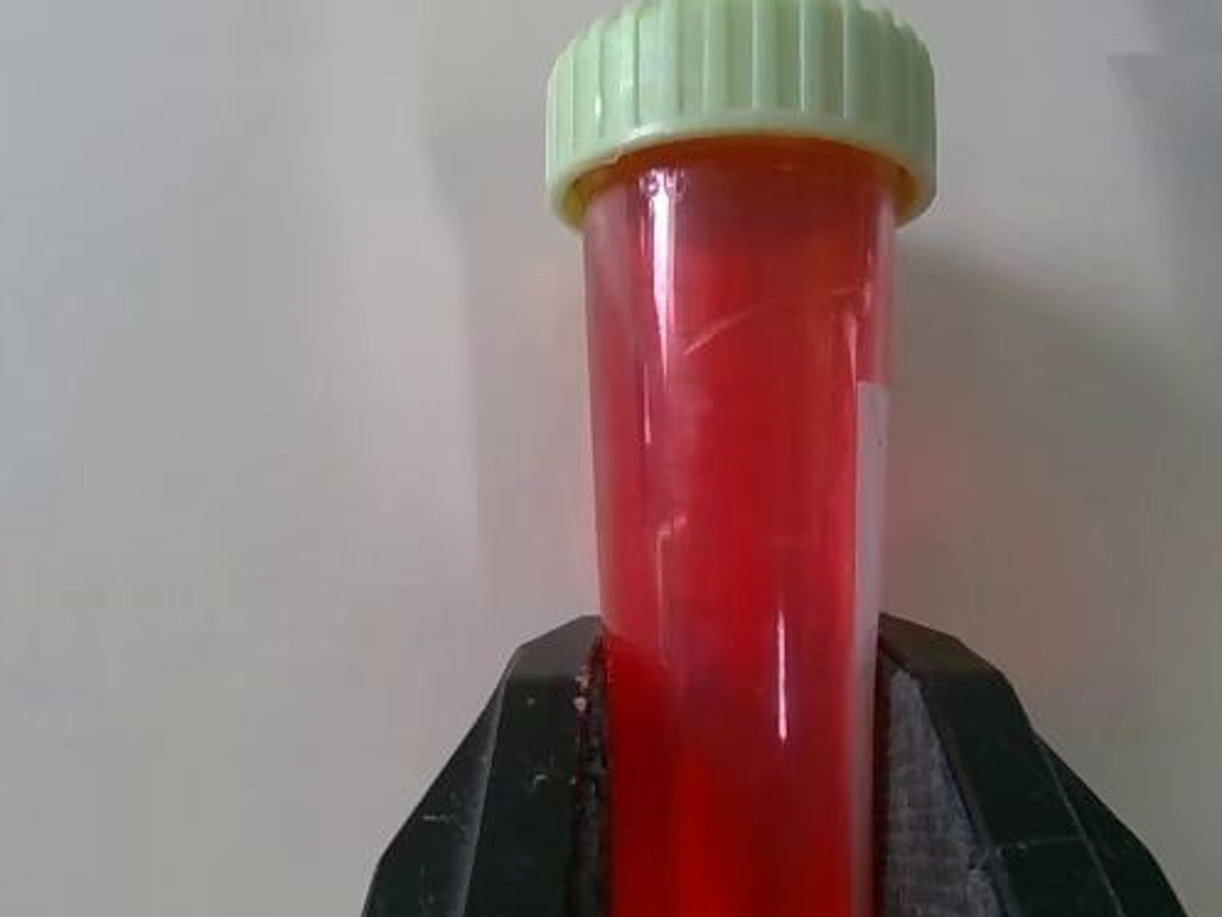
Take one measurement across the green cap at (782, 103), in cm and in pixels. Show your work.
True size ≈ 3.3 cm
Endpoints: (548, 107), (932, 101)
Size in pixels = sqrt((932 - 548)^2 + (107 - 101)^2) = 384 px
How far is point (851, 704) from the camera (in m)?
0.08
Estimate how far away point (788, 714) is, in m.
0.08
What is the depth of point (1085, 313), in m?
0.11
